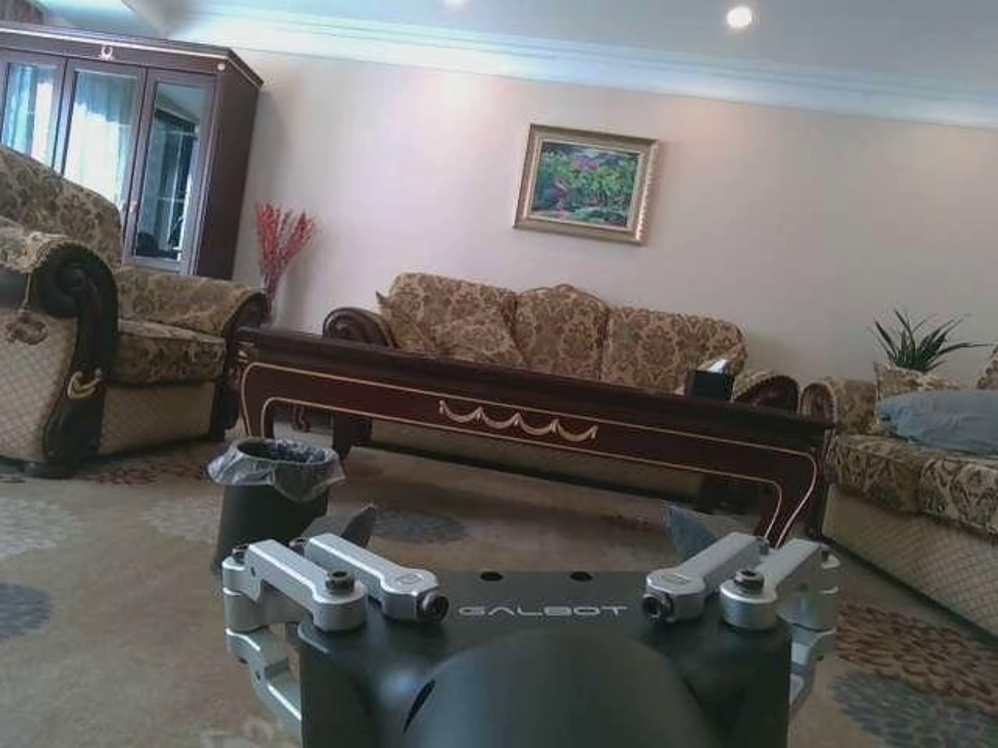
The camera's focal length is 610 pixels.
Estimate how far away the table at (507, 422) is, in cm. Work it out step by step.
Real size: about 169.5 cm
Edge pixels: (240, 368), (820, 486)
Apparent size = sqrt((820 - 240)^2 + (486 - 368)^2) = 592 px
Distance from the camera = focal length * real size / apparent size = 610 * 169.5 / 592 = 174.7 cm
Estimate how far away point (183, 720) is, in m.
0.793
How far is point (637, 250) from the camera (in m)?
3.754
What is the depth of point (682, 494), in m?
2.726
